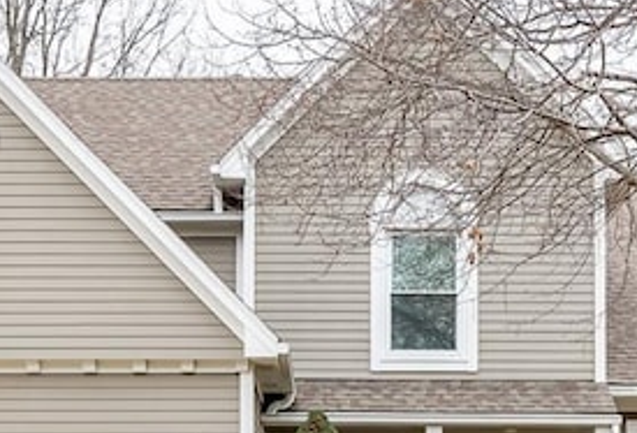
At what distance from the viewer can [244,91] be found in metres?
17.9

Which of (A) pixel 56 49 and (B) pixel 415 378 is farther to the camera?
(A) pixel 56 49

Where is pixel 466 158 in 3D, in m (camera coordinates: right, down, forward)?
(1.10, -0.43, 11.66)

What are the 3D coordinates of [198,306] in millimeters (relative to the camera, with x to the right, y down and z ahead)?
(-1137, 852, 14632)

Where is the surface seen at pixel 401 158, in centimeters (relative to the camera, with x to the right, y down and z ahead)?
(65, -45, 1215)

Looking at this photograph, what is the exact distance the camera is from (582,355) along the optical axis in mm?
17154

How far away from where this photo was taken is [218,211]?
57.3 ft

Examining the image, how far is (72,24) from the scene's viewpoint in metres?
31.0

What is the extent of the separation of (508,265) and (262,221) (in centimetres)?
277

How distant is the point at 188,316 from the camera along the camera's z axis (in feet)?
48.0

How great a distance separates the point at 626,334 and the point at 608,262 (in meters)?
1.47

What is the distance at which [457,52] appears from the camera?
422 inches

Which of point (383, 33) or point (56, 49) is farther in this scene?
point (56, 49)

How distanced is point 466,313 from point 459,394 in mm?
944

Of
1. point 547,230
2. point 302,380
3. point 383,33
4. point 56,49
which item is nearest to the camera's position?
point 383,33

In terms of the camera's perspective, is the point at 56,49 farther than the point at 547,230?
Yes

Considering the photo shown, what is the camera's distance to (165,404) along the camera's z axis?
14.7m

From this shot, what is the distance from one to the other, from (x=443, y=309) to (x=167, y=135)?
4419 millimetres

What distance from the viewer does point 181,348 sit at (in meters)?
14.6

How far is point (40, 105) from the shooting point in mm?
14704

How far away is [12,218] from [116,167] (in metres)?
3.82

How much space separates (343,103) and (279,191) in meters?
3.49

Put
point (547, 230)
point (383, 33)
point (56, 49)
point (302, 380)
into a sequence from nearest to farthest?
1. point (383, 33)
2. point (547, 230)
3. point (302, 380)
4. point (56, 49)
